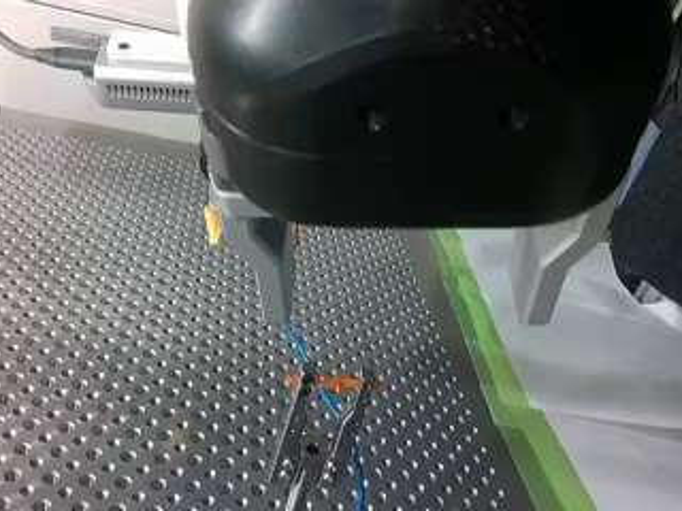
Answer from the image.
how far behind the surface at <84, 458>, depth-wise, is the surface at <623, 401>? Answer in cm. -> ~20.3 centimeters.
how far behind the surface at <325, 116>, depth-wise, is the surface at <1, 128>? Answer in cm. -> ~67.9 centimeters.
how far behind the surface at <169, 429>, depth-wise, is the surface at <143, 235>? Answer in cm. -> ~20.4 centimeters.
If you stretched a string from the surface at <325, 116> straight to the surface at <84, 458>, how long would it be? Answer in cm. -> ~37.5 centimeters.
